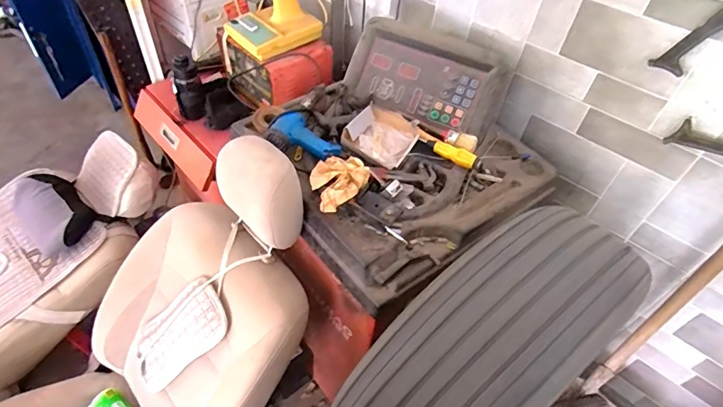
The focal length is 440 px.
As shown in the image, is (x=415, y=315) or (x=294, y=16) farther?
(x=294, y=16)

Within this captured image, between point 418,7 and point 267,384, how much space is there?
102.8 cm

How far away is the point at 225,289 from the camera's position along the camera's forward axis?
919 millimetres

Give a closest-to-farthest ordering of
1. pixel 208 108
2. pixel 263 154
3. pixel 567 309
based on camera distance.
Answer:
pixel 567 309 → pixel 263 154 → pixel 208 108

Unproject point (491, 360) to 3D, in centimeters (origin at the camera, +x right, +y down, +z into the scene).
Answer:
(16.6, 20.1, 56.6)

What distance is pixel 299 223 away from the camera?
3.000 ft

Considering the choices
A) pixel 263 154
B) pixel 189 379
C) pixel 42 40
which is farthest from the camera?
pixel 42 40

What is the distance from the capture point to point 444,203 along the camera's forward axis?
95.0 centimetres

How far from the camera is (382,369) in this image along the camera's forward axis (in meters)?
0.62

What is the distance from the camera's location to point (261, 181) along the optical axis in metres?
0.81

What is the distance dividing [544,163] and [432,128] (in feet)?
0.96

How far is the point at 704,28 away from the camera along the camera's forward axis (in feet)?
2.82

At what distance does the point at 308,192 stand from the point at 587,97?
0.69 m

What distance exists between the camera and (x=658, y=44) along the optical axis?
3.015 ft

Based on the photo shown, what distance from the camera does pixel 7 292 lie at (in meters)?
1.25

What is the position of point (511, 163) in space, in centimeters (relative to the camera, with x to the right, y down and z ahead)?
(37.2, -9.9, 111.6)

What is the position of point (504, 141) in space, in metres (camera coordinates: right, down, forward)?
(0.358, -0.155, 1.120)

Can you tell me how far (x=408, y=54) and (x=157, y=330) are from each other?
2.932 ft

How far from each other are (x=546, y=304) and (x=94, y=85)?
8.109 ft

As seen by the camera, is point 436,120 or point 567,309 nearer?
point 567,309

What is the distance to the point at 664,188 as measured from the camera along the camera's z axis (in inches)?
41.75

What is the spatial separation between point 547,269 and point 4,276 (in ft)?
5.02

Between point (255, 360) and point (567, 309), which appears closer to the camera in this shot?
point (567, 309)
